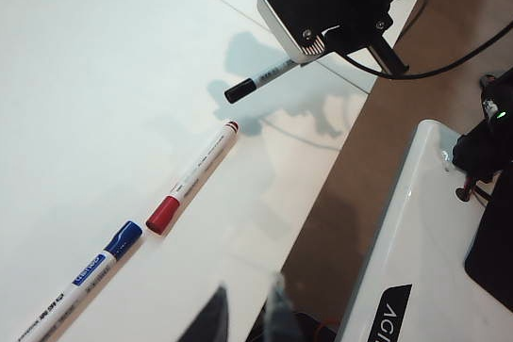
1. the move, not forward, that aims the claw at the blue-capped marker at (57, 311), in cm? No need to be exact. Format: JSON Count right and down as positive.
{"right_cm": -16, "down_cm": 19}
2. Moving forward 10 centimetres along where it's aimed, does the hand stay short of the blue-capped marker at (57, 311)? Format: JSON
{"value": true}
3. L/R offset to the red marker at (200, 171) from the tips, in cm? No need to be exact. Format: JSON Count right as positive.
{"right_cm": -8}
